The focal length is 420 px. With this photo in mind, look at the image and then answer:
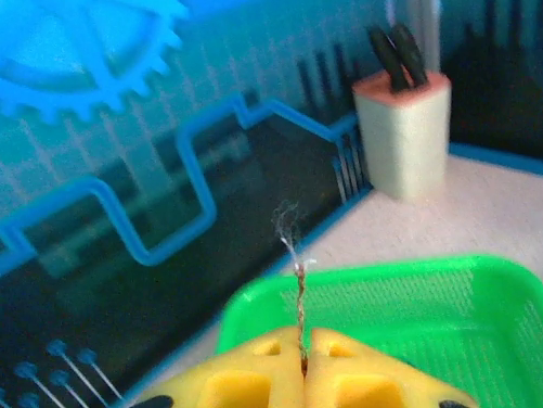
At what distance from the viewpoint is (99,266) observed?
528mm

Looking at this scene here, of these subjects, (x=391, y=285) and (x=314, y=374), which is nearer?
(x=314, y=374)

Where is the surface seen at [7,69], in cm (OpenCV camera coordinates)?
(-24.9, -12.7, 41.1)

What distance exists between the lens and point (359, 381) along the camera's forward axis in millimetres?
70

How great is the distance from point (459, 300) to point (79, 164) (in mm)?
481

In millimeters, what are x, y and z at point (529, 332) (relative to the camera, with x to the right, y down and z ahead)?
(289, 144, 452)

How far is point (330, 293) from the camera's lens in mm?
546

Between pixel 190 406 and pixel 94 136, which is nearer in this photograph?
pixel 190 406

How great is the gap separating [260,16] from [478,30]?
0.429 m

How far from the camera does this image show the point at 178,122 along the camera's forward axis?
544 mm

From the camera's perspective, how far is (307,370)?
72mm

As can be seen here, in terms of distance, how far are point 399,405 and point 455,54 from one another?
86.9 cm

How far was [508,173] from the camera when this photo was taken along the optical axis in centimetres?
76.8

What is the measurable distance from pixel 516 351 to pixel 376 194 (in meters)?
0.397

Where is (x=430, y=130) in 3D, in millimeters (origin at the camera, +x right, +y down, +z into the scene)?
(272, -125, 702)

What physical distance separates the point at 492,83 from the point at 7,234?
31.89 inches

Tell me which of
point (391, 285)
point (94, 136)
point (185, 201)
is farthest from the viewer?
point (185, 201)

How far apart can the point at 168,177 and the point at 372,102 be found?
0.363 meters

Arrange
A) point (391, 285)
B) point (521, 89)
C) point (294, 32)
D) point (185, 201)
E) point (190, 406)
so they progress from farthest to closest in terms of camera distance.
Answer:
1. point (521, 89)
2. point (294, 32)
3. point (185, 201)
4. point (391, 285)
5. point (190, 406)

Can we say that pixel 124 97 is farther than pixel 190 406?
Yes

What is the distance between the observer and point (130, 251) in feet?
1.803

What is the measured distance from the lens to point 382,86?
0.724m

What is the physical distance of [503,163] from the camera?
803 millimetres
